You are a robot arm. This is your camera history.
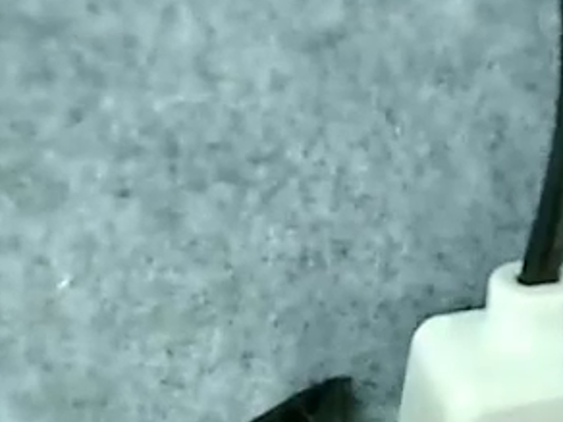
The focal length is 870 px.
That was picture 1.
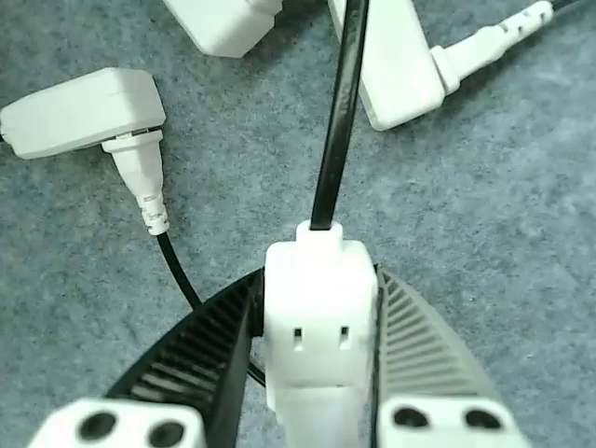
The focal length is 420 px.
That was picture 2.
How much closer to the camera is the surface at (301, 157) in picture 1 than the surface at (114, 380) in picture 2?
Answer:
10.5 centimetres
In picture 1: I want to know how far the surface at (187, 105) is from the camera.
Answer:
approximately 9.4 centimetres
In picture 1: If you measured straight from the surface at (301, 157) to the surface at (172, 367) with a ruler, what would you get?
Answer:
approximately 3.1 centimetres
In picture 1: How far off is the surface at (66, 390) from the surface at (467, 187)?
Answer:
approximately 5.4 centimetres
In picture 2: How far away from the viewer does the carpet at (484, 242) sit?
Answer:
approximately 16.0 centimetres
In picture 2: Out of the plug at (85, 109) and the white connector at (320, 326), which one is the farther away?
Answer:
the plug
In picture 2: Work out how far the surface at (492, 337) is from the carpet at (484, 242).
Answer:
approximately 4.1 centimetres
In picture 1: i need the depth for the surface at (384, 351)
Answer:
approximately 11.2 centimetres
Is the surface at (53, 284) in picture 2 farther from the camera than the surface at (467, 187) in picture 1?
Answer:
yes
